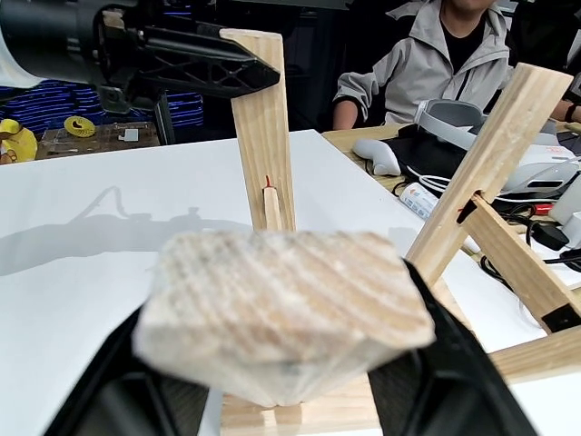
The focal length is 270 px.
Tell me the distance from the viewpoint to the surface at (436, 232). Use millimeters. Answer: about 218 mm
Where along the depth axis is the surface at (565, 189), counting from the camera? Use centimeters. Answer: about 43.8 cm
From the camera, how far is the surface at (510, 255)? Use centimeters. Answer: about 16.8 cm
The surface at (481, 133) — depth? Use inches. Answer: about 7.2 in
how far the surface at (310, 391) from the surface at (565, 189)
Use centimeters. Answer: about 58.0 cm
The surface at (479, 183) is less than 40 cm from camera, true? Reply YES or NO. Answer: YES
